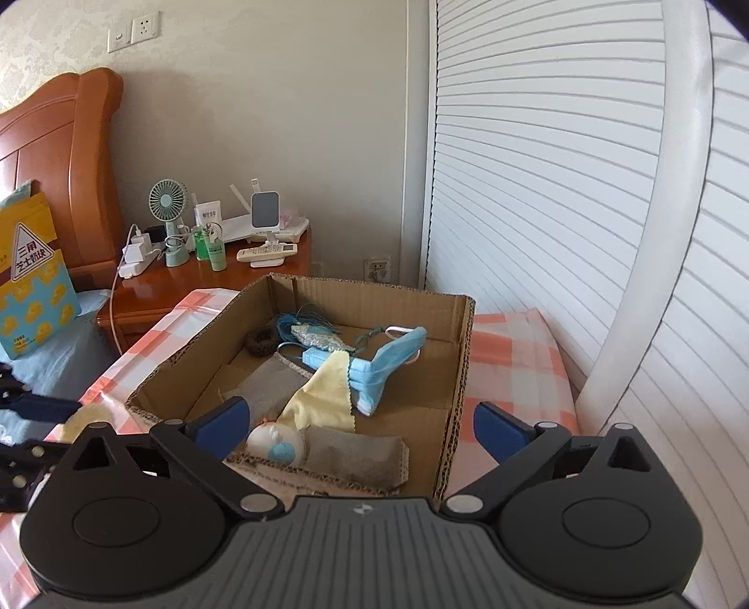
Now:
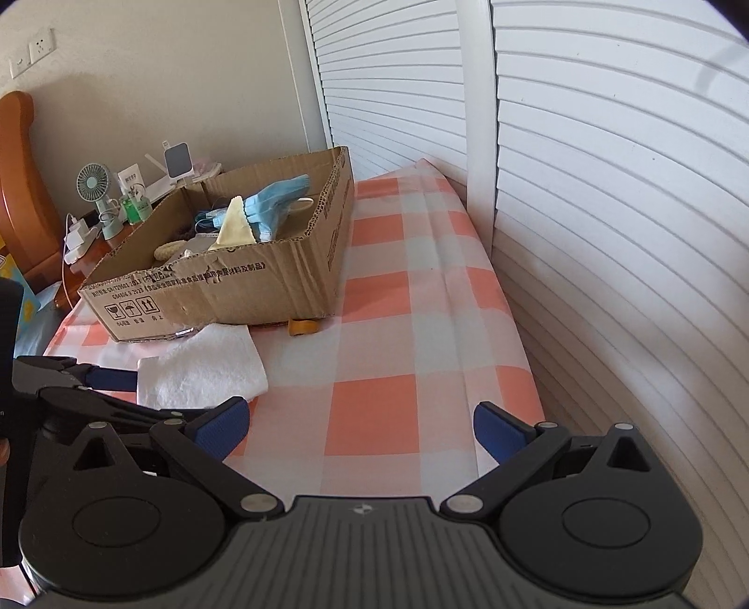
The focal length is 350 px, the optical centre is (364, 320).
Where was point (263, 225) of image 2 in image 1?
[366, 395]
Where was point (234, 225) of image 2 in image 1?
[330, 380]
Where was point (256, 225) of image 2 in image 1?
[358, 392]
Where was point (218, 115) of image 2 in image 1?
[317, 165]
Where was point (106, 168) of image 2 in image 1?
[183, 188]
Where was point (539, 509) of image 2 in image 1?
on the gripper
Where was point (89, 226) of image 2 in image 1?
[153, 243]
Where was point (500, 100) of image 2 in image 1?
[664, 323]
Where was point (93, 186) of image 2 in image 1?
[167, 205]
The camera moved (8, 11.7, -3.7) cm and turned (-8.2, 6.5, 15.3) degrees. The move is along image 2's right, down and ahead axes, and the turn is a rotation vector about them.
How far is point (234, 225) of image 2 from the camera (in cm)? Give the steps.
Match in image 1: (330, 380)
Lens distortion: too large to triangulate
Depth by eye ≈ 33.2 cm
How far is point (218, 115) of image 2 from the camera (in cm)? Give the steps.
Match in image 1: (317, 165)
Lens distortion: too large to triangulate
Depth by eye ≈ 82.0 cm
